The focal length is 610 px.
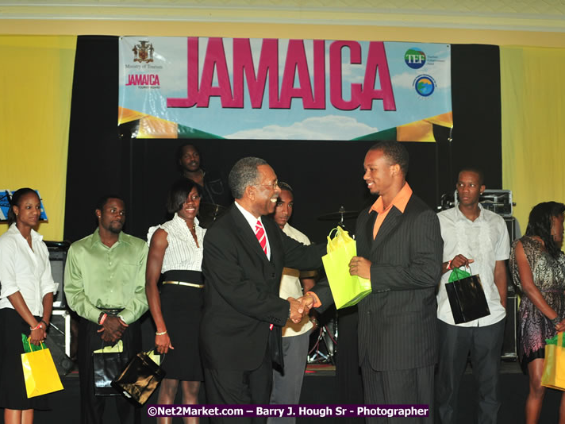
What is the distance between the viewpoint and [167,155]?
7306 millimetres

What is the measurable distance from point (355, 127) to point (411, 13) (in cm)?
165

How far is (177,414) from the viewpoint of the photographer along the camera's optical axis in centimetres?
372

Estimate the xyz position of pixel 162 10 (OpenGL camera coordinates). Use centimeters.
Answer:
(-146, 245, -748)

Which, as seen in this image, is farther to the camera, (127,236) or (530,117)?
(530,117)

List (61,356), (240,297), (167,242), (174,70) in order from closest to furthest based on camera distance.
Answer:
(240,297), (167,242), (61,356), (174,70)

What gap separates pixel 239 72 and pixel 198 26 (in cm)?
80

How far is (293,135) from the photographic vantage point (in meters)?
7.40

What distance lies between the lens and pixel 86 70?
7.26 meters

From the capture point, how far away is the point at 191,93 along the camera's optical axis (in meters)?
7.26

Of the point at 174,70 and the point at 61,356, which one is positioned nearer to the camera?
the point at 61,356

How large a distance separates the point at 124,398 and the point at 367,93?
4580 millimetres

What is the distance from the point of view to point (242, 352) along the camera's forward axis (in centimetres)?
316

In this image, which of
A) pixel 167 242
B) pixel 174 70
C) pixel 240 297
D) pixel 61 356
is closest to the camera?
pixel 240 297

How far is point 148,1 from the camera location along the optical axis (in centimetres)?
747

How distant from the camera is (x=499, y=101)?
7.61 meters

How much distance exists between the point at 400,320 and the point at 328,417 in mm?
2299

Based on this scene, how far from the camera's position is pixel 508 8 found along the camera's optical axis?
25.6 feet

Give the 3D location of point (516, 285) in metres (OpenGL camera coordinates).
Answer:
(1.91, -0.60, -5.03)

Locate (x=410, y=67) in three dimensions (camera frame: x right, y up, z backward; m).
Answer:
(1.55, 1.75, -7.44)

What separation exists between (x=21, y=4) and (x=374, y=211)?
19.3 feet

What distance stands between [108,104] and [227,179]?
1.66 metres

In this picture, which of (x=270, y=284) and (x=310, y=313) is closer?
(x=270, y=284)
